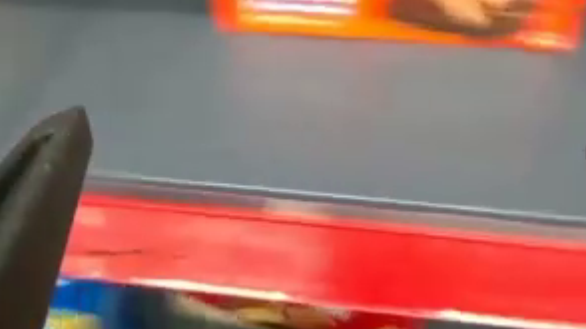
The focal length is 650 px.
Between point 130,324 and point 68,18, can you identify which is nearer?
point 68,18

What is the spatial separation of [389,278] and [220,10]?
184mm

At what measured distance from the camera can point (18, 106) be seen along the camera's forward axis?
32.1 cm

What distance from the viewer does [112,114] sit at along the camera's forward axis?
31.6 centimetres

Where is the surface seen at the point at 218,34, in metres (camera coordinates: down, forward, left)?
(-0.071, 0.357, 0.041)

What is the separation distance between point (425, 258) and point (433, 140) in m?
0.059

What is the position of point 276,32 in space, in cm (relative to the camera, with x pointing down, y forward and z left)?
(-7.3, 35.9, 0.9)

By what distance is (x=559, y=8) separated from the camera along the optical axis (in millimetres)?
339

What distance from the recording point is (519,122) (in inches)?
12.24

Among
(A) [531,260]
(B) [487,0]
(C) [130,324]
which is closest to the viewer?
(A) [531,260]

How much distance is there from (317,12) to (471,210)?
0.457 feet

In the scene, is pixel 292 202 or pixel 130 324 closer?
pixel 292 202

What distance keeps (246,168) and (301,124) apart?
3.8 centimetres

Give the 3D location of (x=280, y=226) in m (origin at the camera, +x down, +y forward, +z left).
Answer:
(0.026, 0.276, 0.006)

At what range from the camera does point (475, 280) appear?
0.278 meters

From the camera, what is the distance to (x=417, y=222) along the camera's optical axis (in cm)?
27.3

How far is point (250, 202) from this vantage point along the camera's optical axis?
0.917ft

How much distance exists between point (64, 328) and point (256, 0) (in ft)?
1.246

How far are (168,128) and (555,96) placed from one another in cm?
19.1

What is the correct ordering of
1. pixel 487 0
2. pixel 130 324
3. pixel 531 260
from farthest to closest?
pixel 130 324, pixel 487 0, pixel 531 260

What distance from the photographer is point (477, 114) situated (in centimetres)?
31.6

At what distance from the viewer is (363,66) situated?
1.118 ft

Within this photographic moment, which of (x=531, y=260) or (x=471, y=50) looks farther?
(x=471, y=50)
